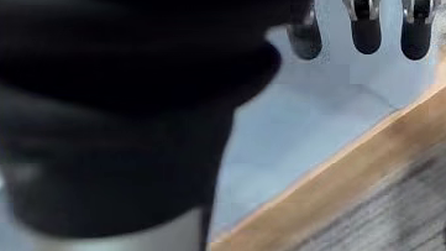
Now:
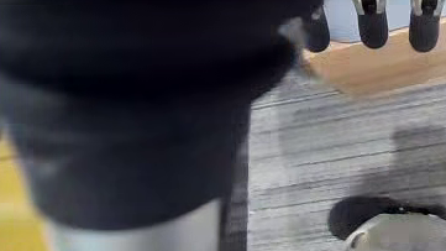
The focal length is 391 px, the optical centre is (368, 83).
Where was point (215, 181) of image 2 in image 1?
on the gripper
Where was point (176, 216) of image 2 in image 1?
on the gripper
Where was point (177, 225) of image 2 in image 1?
on the gripper
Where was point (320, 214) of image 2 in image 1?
out of view
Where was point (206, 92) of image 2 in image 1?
on the gripper
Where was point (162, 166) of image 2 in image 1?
on the gripper
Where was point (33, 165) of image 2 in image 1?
on the gripper
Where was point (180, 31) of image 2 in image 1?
on the gripper
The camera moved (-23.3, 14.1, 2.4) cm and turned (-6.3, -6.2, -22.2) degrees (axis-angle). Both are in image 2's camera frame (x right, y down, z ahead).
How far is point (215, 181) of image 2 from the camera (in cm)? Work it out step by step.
In image 1: it moves with the camera, so can't triangulate
Depth ≈ 7.2 cm
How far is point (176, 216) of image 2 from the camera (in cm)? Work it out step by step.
In image 1: it moves with the camera, so can't triangulate
Depth ≈ 6.8 cm
